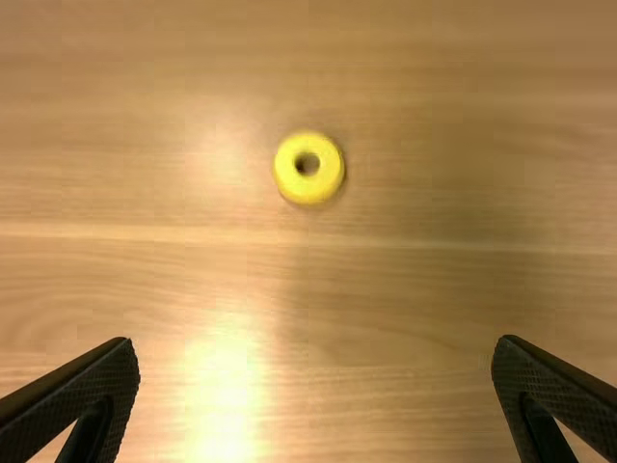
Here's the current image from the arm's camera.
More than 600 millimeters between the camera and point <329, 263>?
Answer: No.
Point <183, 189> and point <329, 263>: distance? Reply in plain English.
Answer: Roughly 115 millimeters.
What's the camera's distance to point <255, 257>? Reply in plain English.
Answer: 260 millimeters, roughly.
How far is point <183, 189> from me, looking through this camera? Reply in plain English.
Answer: Roughly 267 millimeters.
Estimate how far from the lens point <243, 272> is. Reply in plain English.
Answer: Looks like 258 millimeters.
